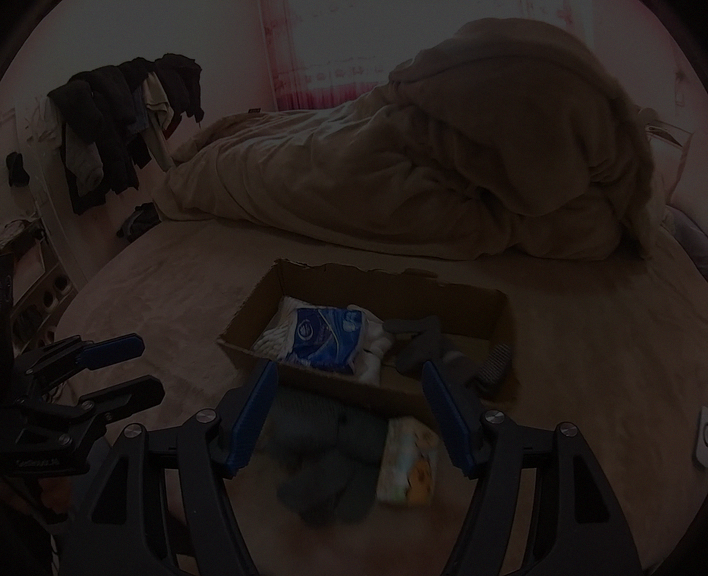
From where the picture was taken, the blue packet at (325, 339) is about 22.7 cm away.
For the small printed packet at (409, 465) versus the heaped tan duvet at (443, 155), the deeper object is the heaped tan duvet.
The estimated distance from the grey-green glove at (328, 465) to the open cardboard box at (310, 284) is 19.4 cm.
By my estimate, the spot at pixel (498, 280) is 34.8 cm from the camera.
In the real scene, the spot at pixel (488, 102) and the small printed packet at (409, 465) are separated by 35.3 cm, point to point.
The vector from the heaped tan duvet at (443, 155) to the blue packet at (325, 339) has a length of 32.8 cm.
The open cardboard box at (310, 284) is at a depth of 30.6 cm.
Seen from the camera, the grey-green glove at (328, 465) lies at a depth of 17.1 cm.
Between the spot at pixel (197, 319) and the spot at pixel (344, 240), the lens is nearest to the spot at pixel (197, 319).
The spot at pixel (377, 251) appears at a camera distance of 42.8 cm.
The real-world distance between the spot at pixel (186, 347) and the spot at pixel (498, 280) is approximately 43.2 cm.
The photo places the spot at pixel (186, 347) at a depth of 29.9 cm.
